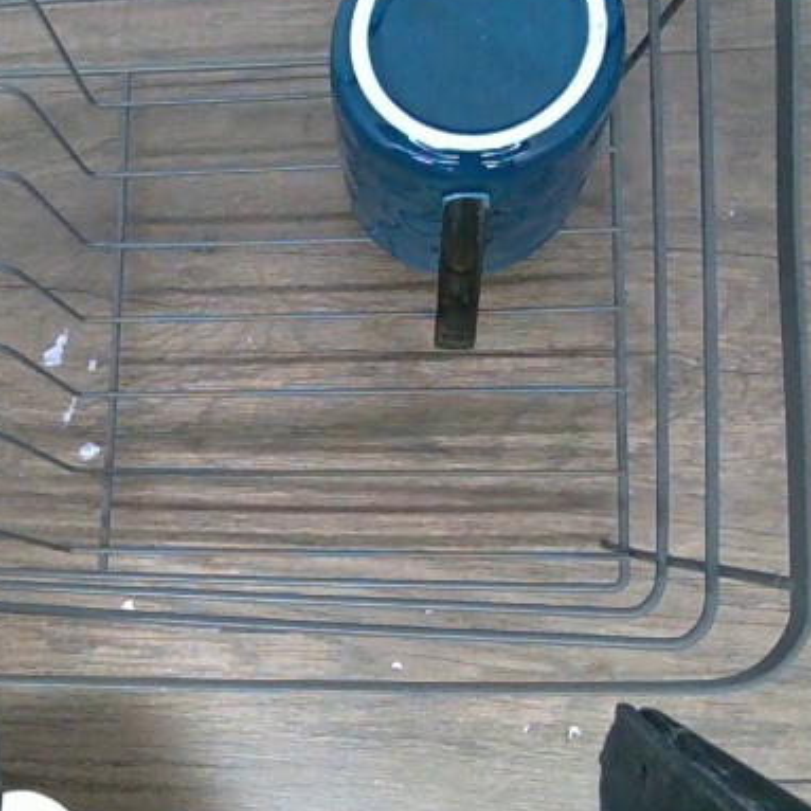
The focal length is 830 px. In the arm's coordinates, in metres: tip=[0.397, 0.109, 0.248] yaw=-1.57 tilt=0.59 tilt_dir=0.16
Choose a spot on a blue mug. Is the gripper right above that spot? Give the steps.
Blue mug: pixel (475, 68)
Spot straight below the gripper: (361, 633)
Gap right in the picture ≈ 0.036 m
Gap up in the picture ≈ 0.161 m
Picture right, in the arm's axes = (cos(yaw), sin(yaw)) = (cos(-1.57), sin(-1.57)) = (0.001, -1.000)
Picture up, in the arm's axes = (-sin(yaw), cos(yaw)) = (1.000, 0.001)
Move = gap right × picture right + gap up × picture up = 0.036 × (0.001, -1.000) + 0.161 × (1.000, 0.001) = (0.161, -0.036) m
New position = tip + move = (0.397, 0.109) + (0.161, -0.036) = (0.558, 0.073) m
Distance to move = √(0.161² + (-0.036)²) = 0.165 m
Lined up (within 0.02 m)? 0.165 ≥ 0.02, so no
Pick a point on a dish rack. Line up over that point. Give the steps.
Dish rack: pixel (66, 363)
Spot straight below the gripper: (361, 633)
Gap right in the picture ≈ -0.123 m
Gap up in the picture ≈ 0.110 m
Picture right, in the arm's axes = (cos(yaw), sin(yaw)) = (cos(-1.57), sin(-1.57)) = (0.001, -1.000)
Picture up, in the arm's axes = (-sin(yaw), cos(yaw)) = (1.000, 0.001)
Move = gap right × picture right + gap up × picture up = -0.123 × (0.001, -1.000) + 0.110 × (1.000, 0.001) = (0.110, 0.123) m
New position = tip + move = (0.397, 0.109) + (0.110, 0.123) = (0.507, 0.232) m
Distance to move = √(0.110² + 0.123²) = 0.165 m
Lined up already (within 0.02 m)? 0.165 ≥ 0.02, so no
